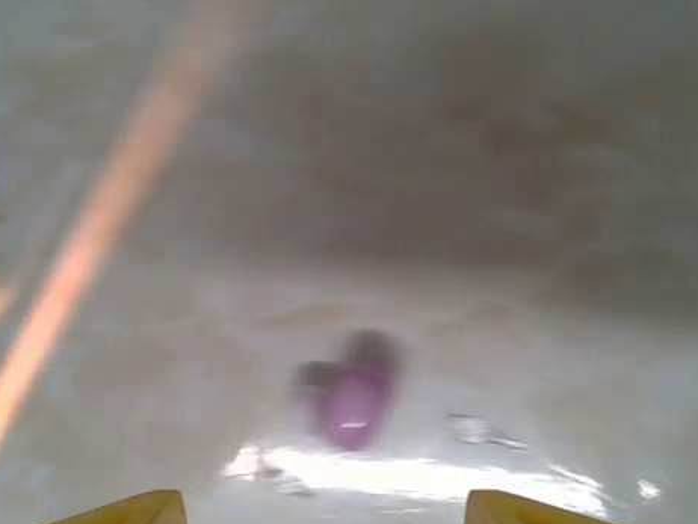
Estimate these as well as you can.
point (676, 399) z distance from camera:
129 millimeters
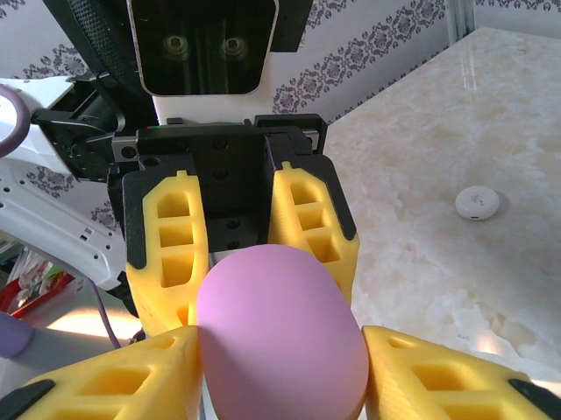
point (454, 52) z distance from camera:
705 millimeters
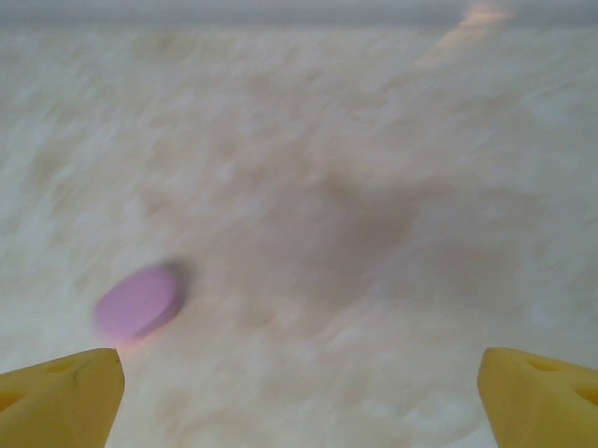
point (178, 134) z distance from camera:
362 millimeters
